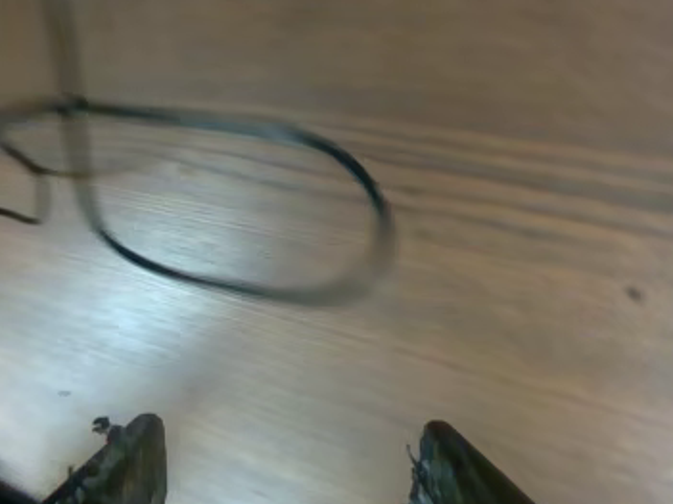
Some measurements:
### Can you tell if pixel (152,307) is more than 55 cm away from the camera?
No

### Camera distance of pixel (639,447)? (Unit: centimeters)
25.5 cm

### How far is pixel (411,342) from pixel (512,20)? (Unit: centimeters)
14.2 cm

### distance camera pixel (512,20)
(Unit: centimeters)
21.8 cm

